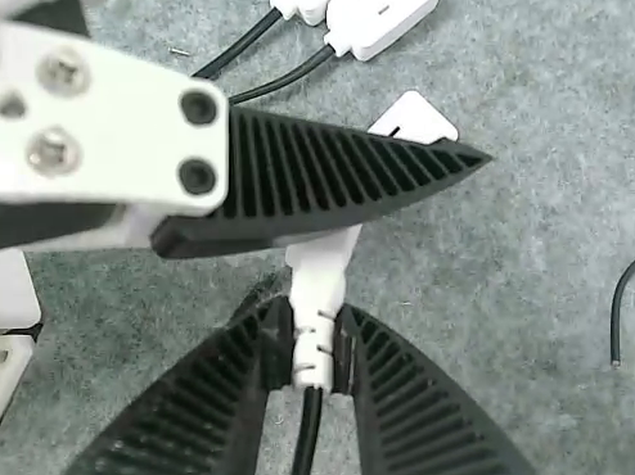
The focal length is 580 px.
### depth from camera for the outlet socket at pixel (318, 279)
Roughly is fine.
136 mm

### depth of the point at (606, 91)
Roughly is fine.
268 mm

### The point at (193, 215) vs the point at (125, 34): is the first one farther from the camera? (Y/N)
N

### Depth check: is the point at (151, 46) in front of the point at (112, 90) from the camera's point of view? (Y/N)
N

